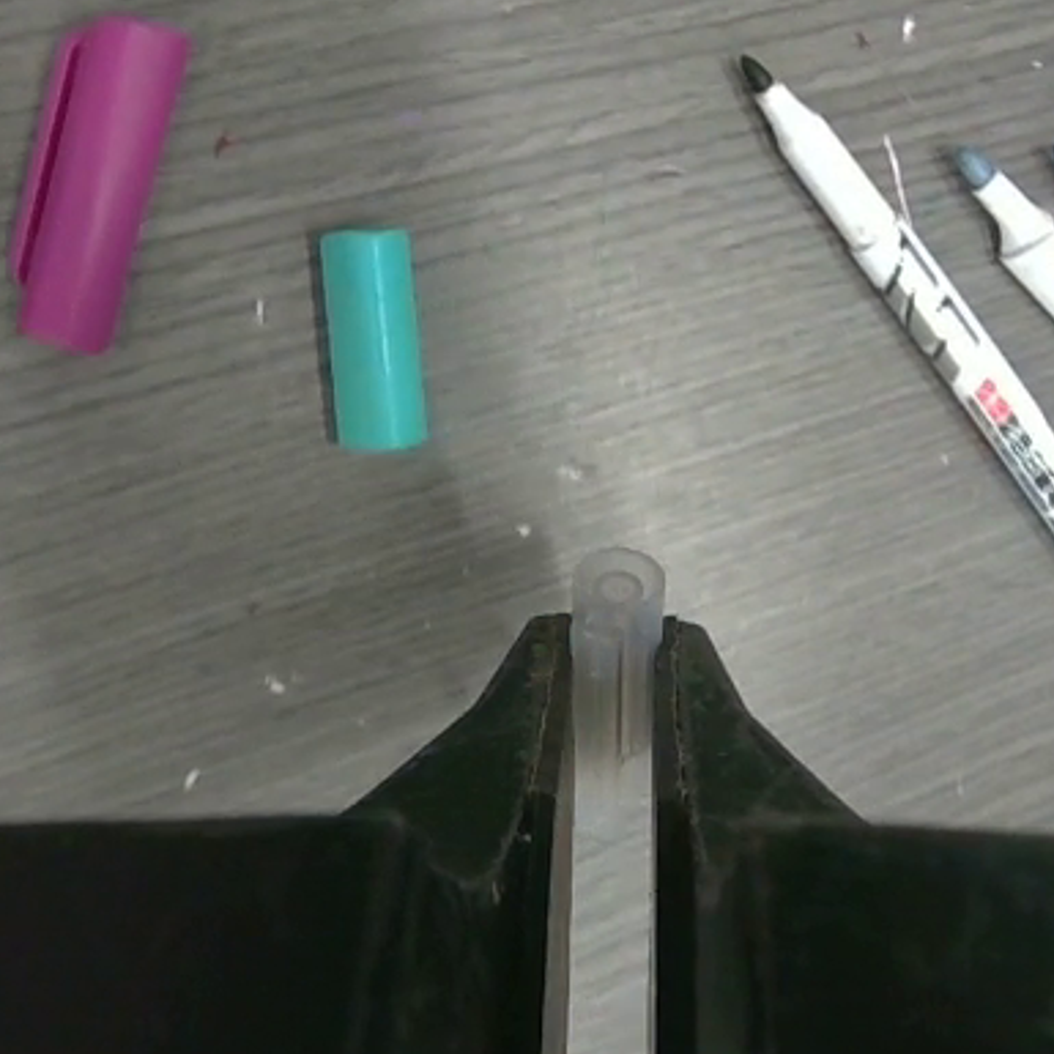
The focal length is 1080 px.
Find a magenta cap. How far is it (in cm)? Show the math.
Position in the image: (116, 67)
Edge pixels: (45, 340), (132, 20)
Span in pixels = √((132 - 45)² + (340 - 20)²) = 332 px
True span ≈ 4.1 cm
Distance = focal length × true span / span in pixels = 1080 × 4.1 / 332 = 13.3 cm
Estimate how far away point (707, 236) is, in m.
0.170
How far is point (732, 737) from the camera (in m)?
0.100
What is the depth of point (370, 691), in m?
0.167
